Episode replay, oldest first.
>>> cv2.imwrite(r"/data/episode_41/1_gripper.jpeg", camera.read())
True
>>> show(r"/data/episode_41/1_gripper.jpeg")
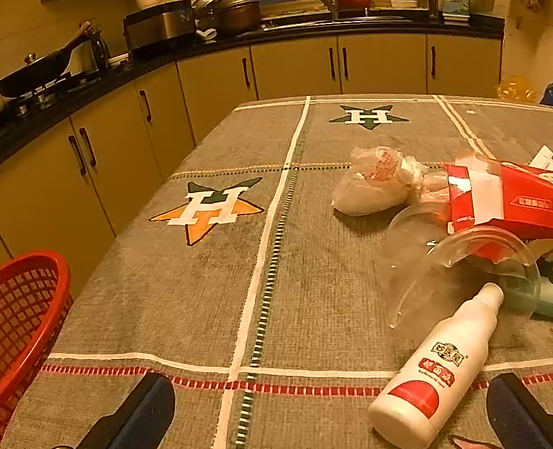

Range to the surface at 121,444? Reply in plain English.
Seen from the camera, the surface at 121,444 lies at a depth of 0.07 m.
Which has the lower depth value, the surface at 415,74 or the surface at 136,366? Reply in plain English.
Measured from the camera, the closer of the surface at 415,74 and the surface at 136,366 is the surface at 136,366.
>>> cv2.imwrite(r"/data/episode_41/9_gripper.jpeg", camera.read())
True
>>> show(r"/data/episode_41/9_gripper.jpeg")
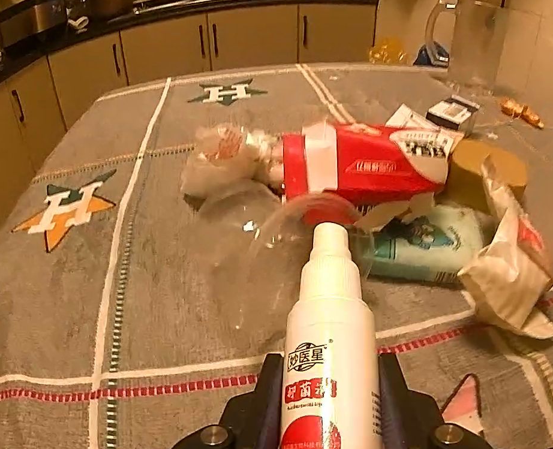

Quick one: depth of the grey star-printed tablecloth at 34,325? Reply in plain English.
In camera coordinates, the grey star-printed tablecloth at 34,325 has a depth of 0.18 m.
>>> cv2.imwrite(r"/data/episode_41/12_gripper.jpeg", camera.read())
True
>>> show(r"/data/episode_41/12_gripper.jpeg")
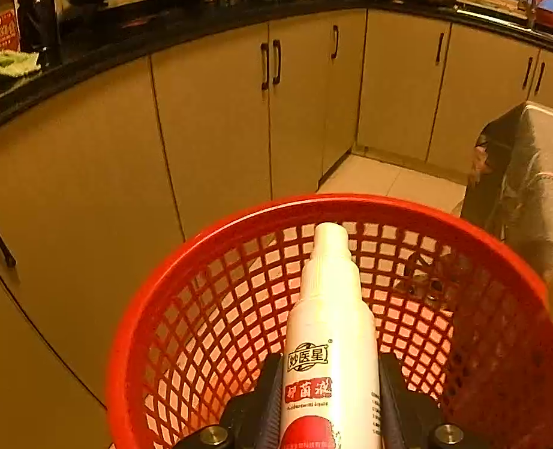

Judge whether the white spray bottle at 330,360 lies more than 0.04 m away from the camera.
Yes.
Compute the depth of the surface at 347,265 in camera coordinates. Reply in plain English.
Along the camera's viewing axis, the surface at 347,265 is 0.13 m out.
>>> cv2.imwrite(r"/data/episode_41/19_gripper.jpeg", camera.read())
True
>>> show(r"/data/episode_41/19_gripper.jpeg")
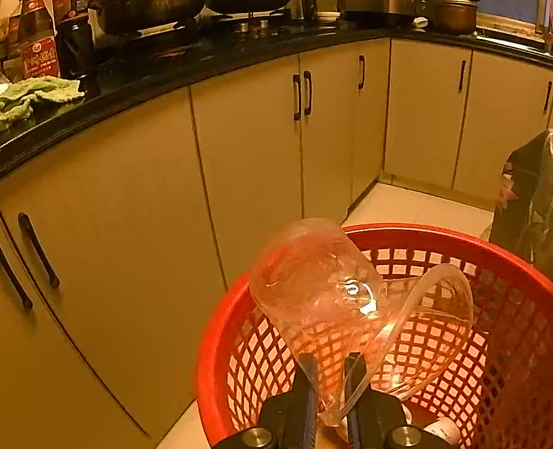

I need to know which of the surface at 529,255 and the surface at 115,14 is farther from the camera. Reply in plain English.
Between the surface at 529,255 and the surface at 115,14, the object deeper in the scene is the surface at 115,14.
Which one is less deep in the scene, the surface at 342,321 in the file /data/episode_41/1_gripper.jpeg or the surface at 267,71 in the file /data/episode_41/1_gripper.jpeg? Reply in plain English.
Of the surface at 342,321 in the file /data/episode_41/1_gripper.jpeg and the surface at 267,71 in the file /data/episode_41/1_gripper.jpeg, the camera is closer to the surface at 342,321 in the file /data/episode_41/1_gripper.jpeg.
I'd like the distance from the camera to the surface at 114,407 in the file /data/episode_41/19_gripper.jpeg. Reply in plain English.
The camera is separated from the surface at 114,407 in the file /data/episode_41/19_gripper.jpeg by 0.62 m.
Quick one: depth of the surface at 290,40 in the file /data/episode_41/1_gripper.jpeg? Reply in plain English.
In camera coordinates, the surface at 290,40 in the file /data/episode_41/1_gripper.jpeg has a depth of 1.40 m.
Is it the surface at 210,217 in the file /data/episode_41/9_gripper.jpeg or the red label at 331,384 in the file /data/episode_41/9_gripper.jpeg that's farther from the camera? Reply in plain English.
Between the surface at 210,217 in the file /data/episode_41/9_gripper.jpeg and the red label at 331,384 in the file /data/episode_41/9_gripper.jpeg, the object deeper in the scene is the surface at 210,217 in the file /data/episode_41/9_gripper.jpeg.
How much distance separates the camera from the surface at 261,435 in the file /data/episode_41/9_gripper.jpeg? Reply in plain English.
The distance from the camera to the surface at 261,435 in the file /data/episode_41/9_gripper.jpeg is 0.08 m.
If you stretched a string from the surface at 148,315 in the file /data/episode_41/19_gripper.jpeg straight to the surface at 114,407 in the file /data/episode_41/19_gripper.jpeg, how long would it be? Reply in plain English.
The estimated distance from the surface at 114,407 in the file /data/episode_41/19_gripper.jpeg to the surface at 148,315 in the file /data/episode_41/19_gripper.jpeg is 0.20 m.
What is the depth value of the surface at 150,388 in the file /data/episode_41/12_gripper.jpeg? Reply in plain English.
The camera depth at the surface at 150,388 in the file /data/episode_41/12_gripper.jpeg is 0.15 m.
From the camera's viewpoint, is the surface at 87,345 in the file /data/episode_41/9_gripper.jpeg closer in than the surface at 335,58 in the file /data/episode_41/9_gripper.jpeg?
Yes.
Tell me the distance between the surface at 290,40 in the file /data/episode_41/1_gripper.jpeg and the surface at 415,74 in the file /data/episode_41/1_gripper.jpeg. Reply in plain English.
distance from the surface at 290,40 in the file /data/episode_41/1_gripper.jpeg to the surface at 415,74 in the file /data/episode_41/1_gripper.jpeg is roughly 0.53 m
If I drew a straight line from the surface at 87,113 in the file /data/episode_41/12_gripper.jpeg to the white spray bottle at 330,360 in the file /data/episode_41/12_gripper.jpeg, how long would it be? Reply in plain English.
distance from the surface at 87,113 in the file /data/episode_41/12_gripper.jpeg to the white spray bottle at 330,360 in the file /data/episode_41/12_gripper.jpeg is roughly 0.56 m
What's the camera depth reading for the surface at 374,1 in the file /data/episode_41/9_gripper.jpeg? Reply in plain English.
The range from the camera to the surface at 374,1 in the file /data/episode_41/9_gripper.jpeg is 1.32 m.
